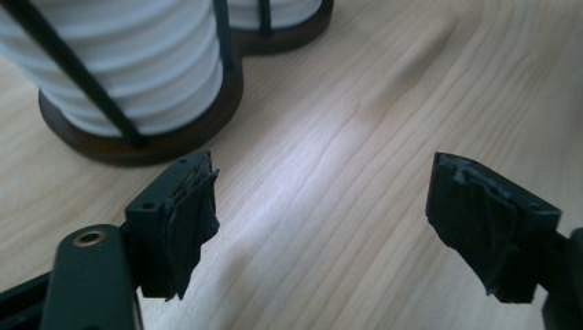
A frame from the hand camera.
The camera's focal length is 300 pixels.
<question>The cup holder at (157, 142) is how far from the camera? No need to be exact.</question>
<answer>Approximately 14 cm.</answer>
<question>So how far is the cup holder at (157, 142) from the point at (297, 176)? No need to be exact.</question>
<answer>Looks like 7 cm.</answer>
<question>Which of the point at (286, 48) and the point at (184, 237) is the camera farther from?</question>
<answer>It's the point at (286, 48).</answer>
<question>distance from camera to the point at (475, 66)? No need to be exact.</question>
<answer>Somewhere near 20 cm.</answer>
<question>Compute the norm of the vector from the point at (99, 114) to the point at (175, 190). No need to be exact.</question>
<answer>Straight line: 8 cm.</answer>
